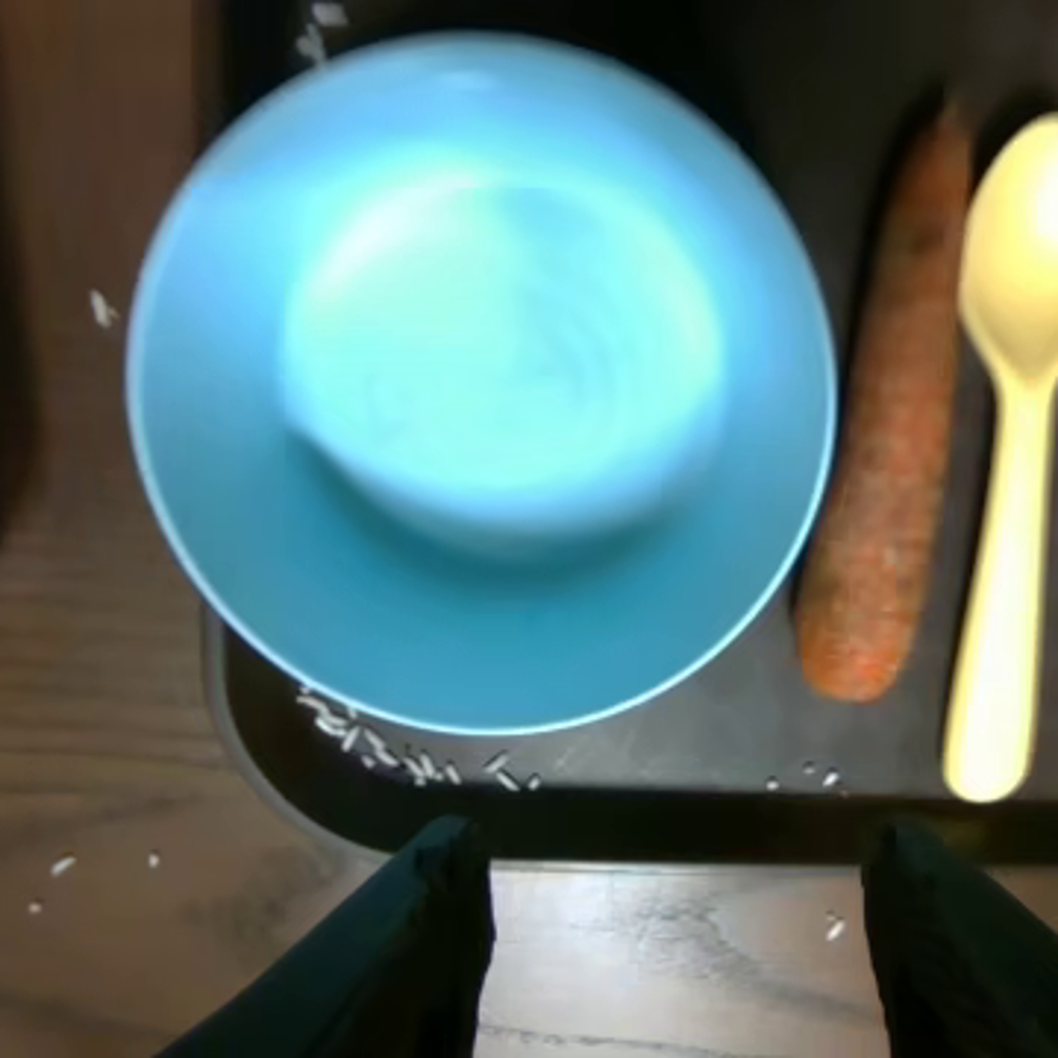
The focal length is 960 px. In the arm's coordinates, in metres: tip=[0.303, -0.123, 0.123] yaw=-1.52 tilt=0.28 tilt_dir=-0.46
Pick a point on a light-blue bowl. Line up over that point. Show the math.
Light-blue bowl: pixel (486, 383)
Spot straight below the gripper: (589, 583)
Gap right in the image ≈ -0.021 m
Gap up in the image ≈ 0.041 m
Image right, in the arm's axes = (cos(yaw), sin(yaw)) = (cos(-1.52), sin(-1.52)) = (0.051, -0.999)
Image up, in the arm's axes = (-sin(yaw), cos(yaw)) = (0.999, 0.051)
Move = gap right × image right + gap up × image up = -0.021 × (0.051, -0.999) + 0.041 × (0.999, 0.051) = (0.040, 0.023) m
Goal = tip + move = (0.303, -0.123) + (0.040, 0.023) = (0.343, -0.100) m
Distance to move = √(0.040² + 0.023²) = 0.046 m
Lined up already (within 0.02 m)? 0.046 ≥ 0.02, so no
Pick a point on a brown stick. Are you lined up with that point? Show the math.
Brown stick: pixel (883, 412)
Spot straight below the gripper: (589, 583)
Gap right in the image ≈ 0.061 m
Gap up in the image ≈ 0.037 m
Image right, in the arm's axes = (cos(yaw), sin(yaw)) = (cos(-1.52), sin(-1.52)) = (0.051, -0.999)
Image up, in the arm's axes = (-sin(yaw), cos(yaw)) = (0.999, 0.051)
Move = gap right × image right + gap up × image up = 0.061 × (0.051, -0.999) + 0.037 × (0.999, 0.051) = (0.040, -0.059) m
Goal = tip + move = (0.303, -0.123) + (0.040, -0.059) = (0.343, -0.182) m
Distance to move = √(0.040² + (-0.059)²) = 0.071 m
Lined up (within 0.02 m)? 0.071 ≥ 0.02, so no
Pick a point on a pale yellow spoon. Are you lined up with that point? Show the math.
Pale yellow spoon: pixel (1015, 442)
Spot straight below the gripper: (589, 583)
Gap right in the image ≈ 0.096 m
Gap up in the image ≈ 0.029 m
Image right, in the arm's axes = (cos(yaw), sin(yaw)) = (cos(-1.52), sin(-1.52)) = (0.051, -0.999)
Image up, in the arm's axes = (-sin(yaw), cos(yaw)) = (0.999, 0.051)
Move = gap right × image right + gap up × image up = 0.096 × (0.051, -0.999) + 0.029 × (0.999, 0.051) = (0.034, -0.094) m
Goal = tip + move = (0.303, -0.123) + (0.034, -0.094) = (0.337, -0.217) m
Distance to move = √(0.034² + (-0.094)²) = 0.100 m
Lined up (within 0.02 m)? 0.100 ≥ 0.02, so no
